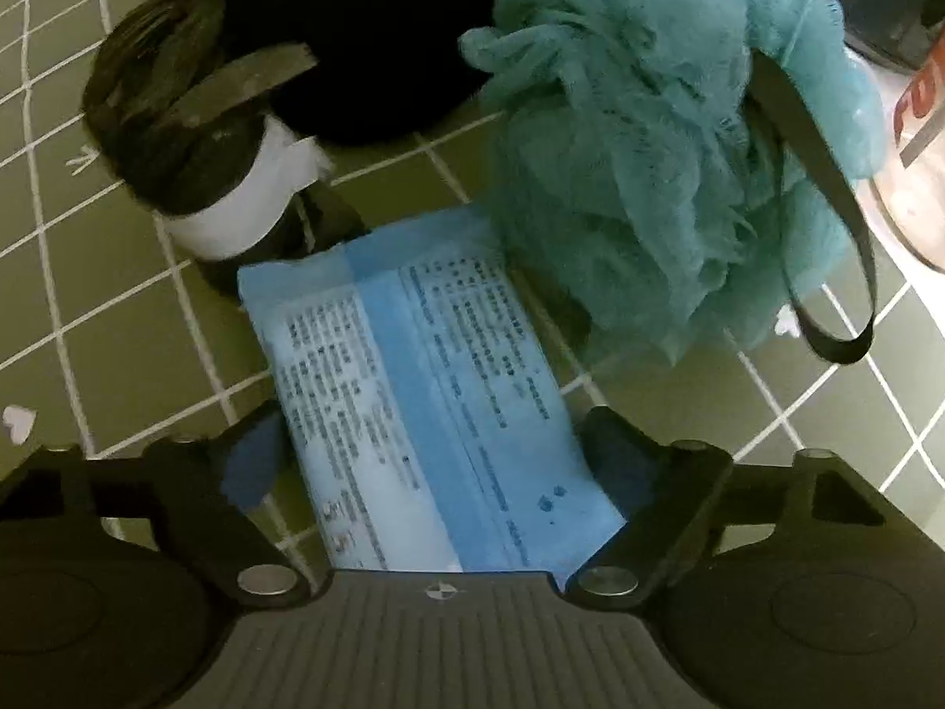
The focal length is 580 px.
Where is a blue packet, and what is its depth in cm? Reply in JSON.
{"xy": [436, 445], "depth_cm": 13.0}
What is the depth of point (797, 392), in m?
0.154
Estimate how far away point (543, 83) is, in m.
0.112
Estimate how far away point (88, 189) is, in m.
0.183
